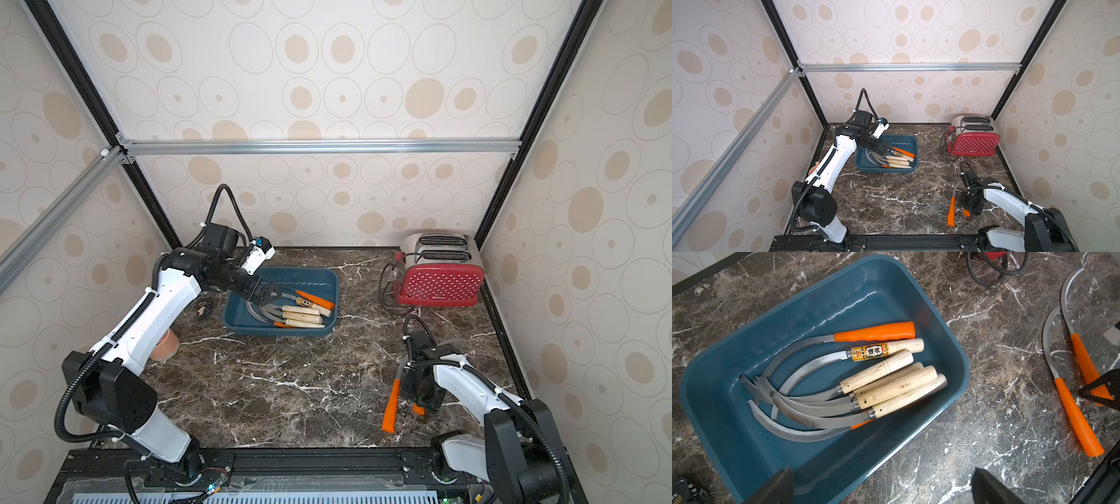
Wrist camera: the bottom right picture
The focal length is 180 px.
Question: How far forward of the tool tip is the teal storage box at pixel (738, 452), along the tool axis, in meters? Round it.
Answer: 0.12 meters from the fingertips.

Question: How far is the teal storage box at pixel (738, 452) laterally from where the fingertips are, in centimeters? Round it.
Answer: 20 centimeters left.

